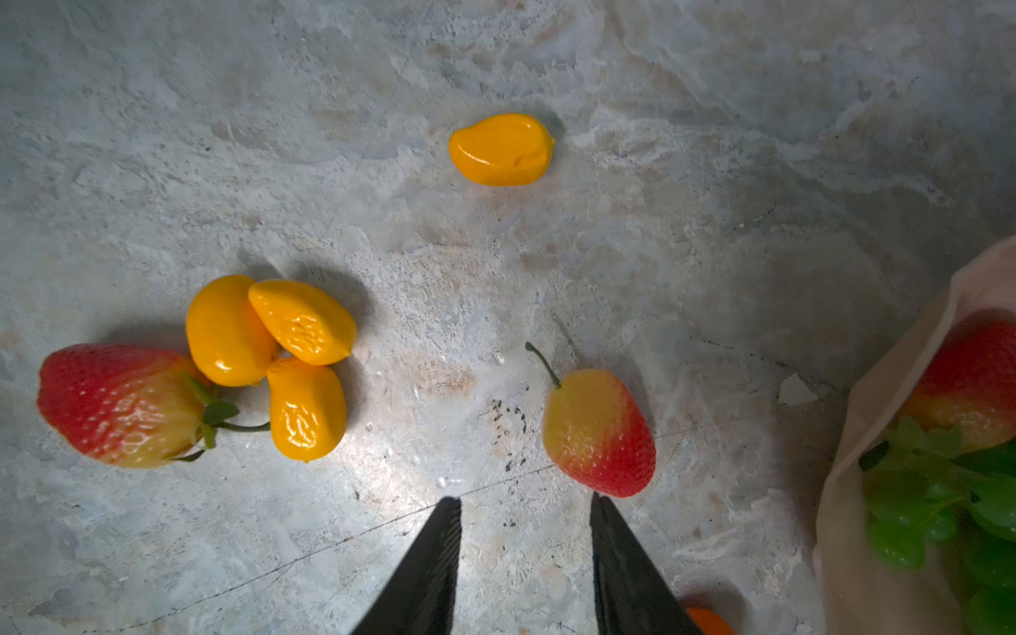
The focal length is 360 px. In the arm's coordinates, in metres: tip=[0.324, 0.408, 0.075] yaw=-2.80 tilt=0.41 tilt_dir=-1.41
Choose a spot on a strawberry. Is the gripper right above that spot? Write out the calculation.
Strawberry: pixel (598, 440)
Spot straight below the gripper: (506, 423)
Error right in the picture ≈ 0.032 m
Error up in the picture ≈ 0.004 m
Picture right, in the arm's axes = (cos(yaw), sin(yaw)) = (cos(-2.80), sin(-2.80)) = (-0.942, -0.335)
Picture up, in the arm's axes = (-sin(yaw), cos(yaw)) = (0.335, -0.942)
Move = error right × picture right + error up × picture up = 0.032 × (-0.942, -0.335) + 0.004 × (0.335, -0.942) = (-0.029, -0.014) m
Goal = tip + move = (0.324, 0.408) + (-0.029, -0.014) = (0.295, 0.394) m
Distance to move = √((-0.029)² + (-0.014)²) = 0.032 m
Lined up (within 0.02 m)? 0.032 ≥ 0.02, so no
